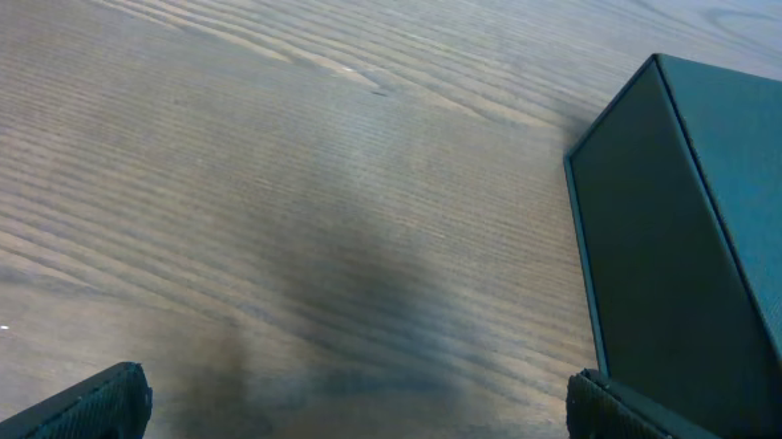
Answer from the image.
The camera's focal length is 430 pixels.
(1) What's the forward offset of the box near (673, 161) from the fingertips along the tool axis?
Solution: ~11.2 cm
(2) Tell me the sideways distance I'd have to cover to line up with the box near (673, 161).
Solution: Right: 13.7 cm
